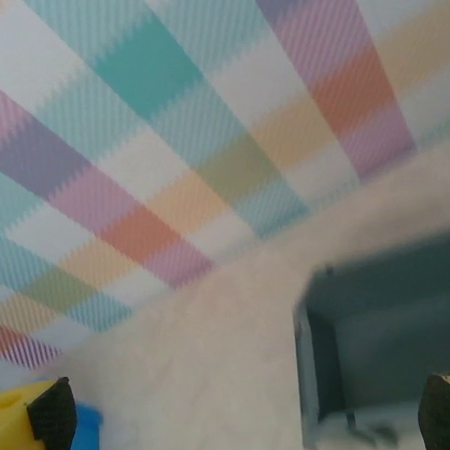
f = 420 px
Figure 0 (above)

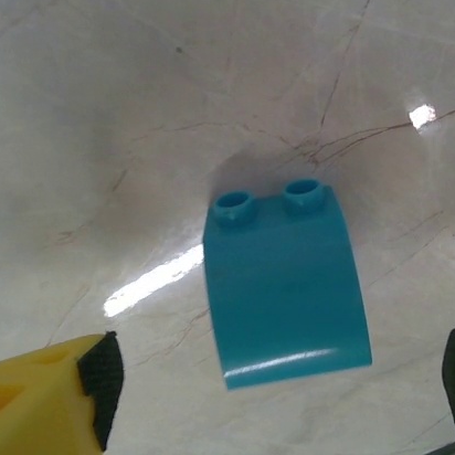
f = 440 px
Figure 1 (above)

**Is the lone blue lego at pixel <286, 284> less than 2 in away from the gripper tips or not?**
Yes

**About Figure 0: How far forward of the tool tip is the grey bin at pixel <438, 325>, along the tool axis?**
About 11.5 in

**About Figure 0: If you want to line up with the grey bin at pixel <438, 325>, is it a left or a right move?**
Right

